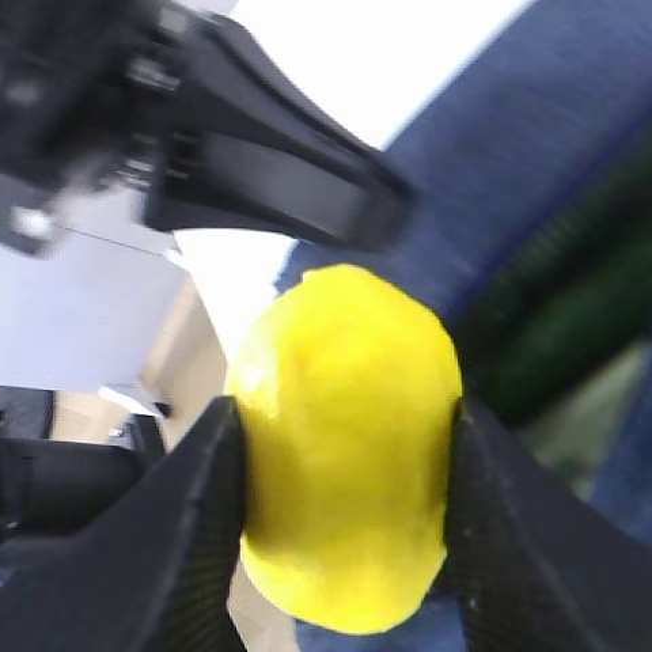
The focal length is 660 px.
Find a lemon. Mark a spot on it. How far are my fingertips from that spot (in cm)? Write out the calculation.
Where the fingertips would meet: pixel (344, 441), depth: about 12.1 cm
Lemon: pixel (345, 386), depth: about 10.6 cm
Ahead = object depth - fingertip depth = 10.6 - 12.1 = -1.5 cm
Right of the fingertips: about 0.0 cm
Down from the fingertips: about -1.2 cm
Straight-line distance = sqrt(ahead^2 + right^2 + down^2) = sqrt((-1.5)^2 + 0.0^2 + (-1.2)^2) = 1.9 cm
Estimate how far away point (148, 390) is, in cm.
200.6
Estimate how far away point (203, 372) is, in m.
1.852
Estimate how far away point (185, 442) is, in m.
0.098
